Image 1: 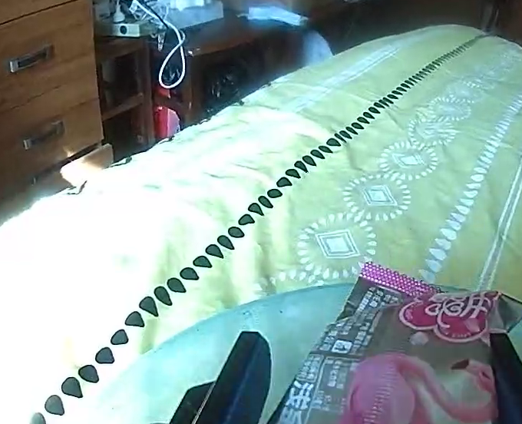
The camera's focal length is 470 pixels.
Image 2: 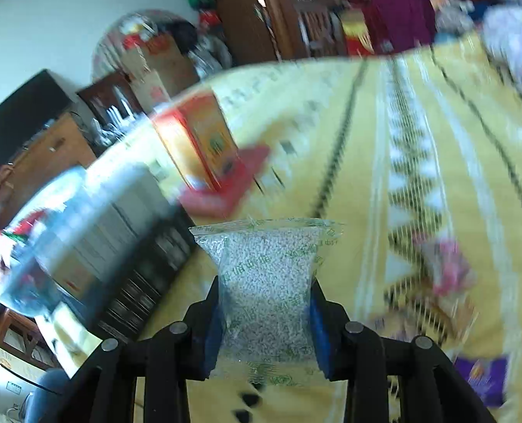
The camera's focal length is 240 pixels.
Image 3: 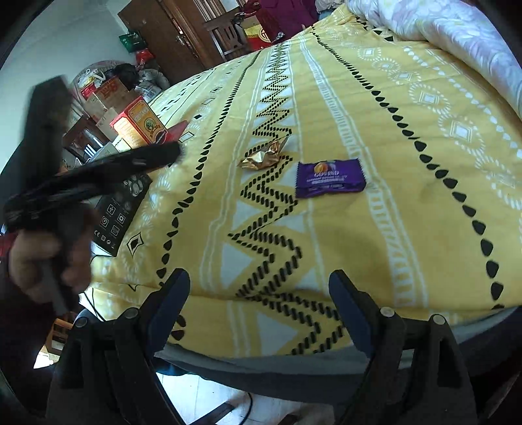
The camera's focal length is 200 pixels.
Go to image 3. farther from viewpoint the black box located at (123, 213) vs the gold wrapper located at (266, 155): the black box
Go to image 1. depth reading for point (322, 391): 11.1 centimetres
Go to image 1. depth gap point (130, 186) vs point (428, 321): 35.3 centimetres
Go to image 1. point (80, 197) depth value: 45.2 centimetres
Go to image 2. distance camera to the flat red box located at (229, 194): 34.8 centimetres
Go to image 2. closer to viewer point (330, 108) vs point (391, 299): point (391, 299)
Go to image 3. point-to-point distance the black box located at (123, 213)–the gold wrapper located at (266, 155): 27.7 centimetres
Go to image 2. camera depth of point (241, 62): 229.6 centimetres
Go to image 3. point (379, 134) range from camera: 21.0 centimetres
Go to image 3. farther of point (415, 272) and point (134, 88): point (134, 88)
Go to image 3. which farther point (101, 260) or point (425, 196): point (101, 260)
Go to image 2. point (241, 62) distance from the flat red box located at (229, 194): 256.3 centimetres
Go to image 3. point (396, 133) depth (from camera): 20.0 centimetres
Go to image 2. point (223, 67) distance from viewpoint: 187.3 centimetres
